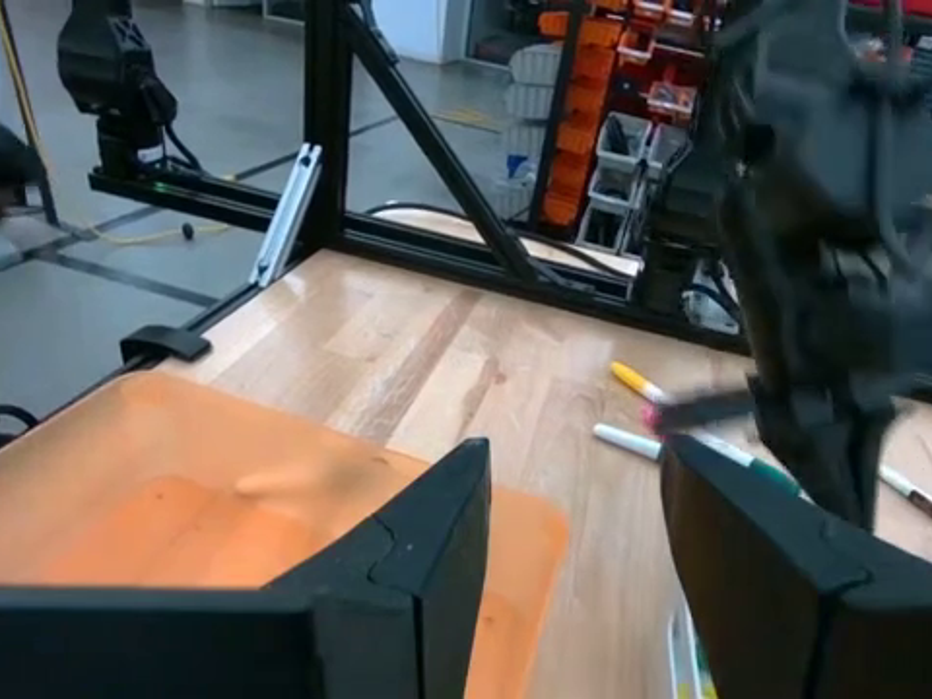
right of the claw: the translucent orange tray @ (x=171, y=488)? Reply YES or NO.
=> NO
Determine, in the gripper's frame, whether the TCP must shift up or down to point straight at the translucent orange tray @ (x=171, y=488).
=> down
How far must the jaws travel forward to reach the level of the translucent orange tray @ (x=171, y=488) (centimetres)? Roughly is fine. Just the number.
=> 21
